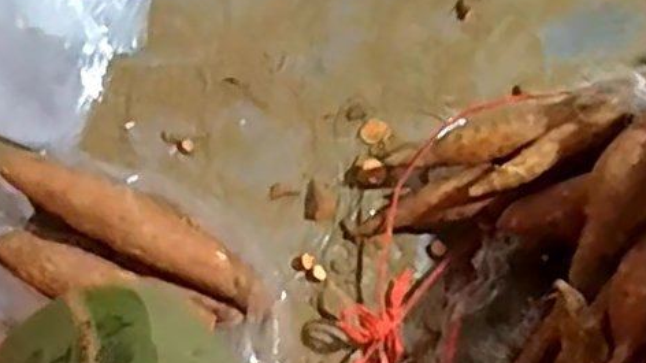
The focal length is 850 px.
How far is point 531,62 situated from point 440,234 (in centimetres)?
15.6

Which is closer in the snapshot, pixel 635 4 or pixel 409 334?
pixel 409 334

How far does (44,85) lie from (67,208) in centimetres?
12.3

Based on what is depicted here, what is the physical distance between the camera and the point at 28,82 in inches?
22.50

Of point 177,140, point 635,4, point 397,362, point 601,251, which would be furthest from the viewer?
point 635,4

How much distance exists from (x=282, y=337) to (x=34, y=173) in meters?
0.169

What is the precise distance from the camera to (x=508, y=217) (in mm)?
521

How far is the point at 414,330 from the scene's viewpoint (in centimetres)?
54.9

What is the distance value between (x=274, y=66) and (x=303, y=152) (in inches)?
2.69

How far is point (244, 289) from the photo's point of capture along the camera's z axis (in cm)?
51.0

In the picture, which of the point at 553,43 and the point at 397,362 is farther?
the point at 553,43

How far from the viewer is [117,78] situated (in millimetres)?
583

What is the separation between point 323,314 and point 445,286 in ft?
0.269

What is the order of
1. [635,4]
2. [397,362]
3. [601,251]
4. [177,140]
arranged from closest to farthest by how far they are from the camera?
[601,251] → [397,362] → [177,140] → [635,4]

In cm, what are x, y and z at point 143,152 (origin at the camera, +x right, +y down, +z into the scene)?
(-12.2, -2.0, 57.5)

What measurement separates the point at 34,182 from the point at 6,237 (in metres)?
0.051

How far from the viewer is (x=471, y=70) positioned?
24.16 inches

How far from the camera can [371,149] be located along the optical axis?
0.586 meters

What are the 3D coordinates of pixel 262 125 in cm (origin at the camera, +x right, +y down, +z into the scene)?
(-4.2, -3.9, 59.1)

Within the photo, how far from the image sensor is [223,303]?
1.688 feet

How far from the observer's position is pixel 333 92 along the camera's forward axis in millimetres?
604

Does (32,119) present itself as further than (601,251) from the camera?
Yes

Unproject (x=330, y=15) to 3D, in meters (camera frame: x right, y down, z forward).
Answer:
(0.006, -0.122, 0.626)
